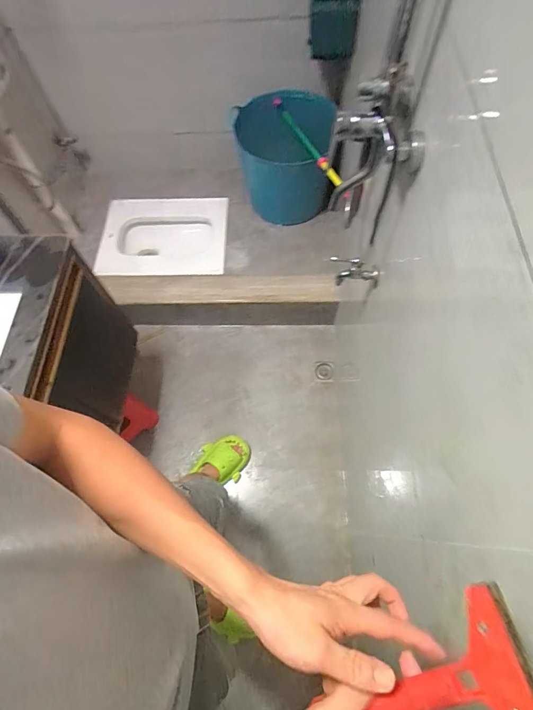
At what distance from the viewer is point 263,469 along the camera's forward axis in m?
1.40

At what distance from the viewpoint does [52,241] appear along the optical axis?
0.89 metres

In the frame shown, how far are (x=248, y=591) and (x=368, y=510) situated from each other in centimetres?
112.8

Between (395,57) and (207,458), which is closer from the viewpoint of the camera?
(395,57)

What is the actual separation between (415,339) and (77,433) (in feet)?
4.39

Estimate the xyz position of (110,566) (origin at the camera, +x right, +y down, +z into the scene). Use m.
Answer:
(-0.135, 0.183, 0.323)

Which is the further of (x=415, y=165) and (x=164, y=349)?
(x=164, y=349)

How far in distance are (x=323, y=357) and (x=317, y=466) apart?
1.456 feet

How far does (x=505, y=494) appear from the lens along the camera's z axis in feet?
3.94

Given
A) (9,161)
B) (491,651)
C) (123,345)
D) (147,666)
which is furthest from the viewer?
(9,161)

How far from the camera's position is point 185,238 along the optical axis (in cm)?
166.5

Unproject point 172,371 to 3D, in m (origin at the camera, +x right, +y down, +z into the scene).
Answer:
(-0.400, 0.069, 1.598)

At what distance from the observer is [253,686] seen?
3.438 ft

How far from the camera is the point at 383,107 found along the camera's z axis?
627mm

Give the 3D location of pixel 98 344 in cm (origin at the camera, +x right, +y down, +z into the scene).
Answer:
(-50.8, -3.3, 113.2)

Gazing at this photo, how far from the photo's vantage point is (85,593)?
29.4 cm

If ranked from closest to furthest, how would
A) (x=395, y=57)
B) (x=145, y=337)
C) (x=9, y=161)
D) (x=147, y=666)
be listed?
(x=147, y=666) → (x=395, y=57) → (x=9, y=161) → (x=145, y=337)

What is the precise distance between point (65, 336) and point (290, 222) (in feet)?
3.24

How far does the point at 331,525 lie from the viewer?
131.9 cm

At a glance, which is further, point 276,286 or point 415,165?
point 276,286

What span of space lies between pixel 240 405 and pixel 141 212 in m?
0.98

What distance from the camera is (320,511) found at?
1.34 meters

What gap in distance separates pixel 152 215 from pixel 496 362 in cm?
153.1
